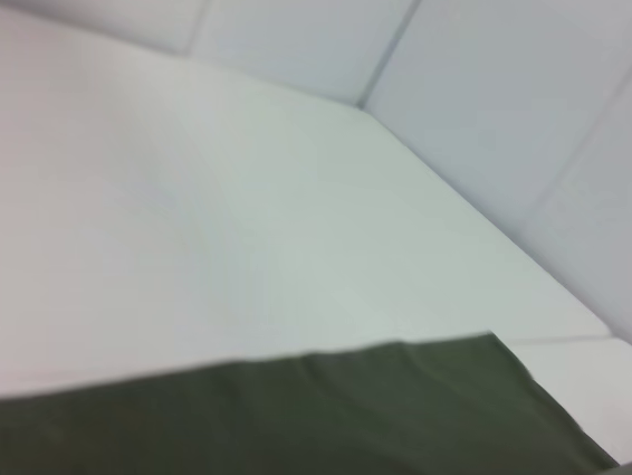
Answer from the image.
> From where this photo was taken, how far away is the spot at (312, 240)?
66.3 centimetres
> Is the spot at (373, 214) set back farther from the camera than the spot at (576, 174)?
no
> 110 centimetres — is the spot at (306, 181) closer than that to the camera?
yes
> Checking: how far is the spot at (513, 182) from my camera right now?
99.5 centimetres
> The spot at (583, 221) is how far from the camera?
91.6 centimetres
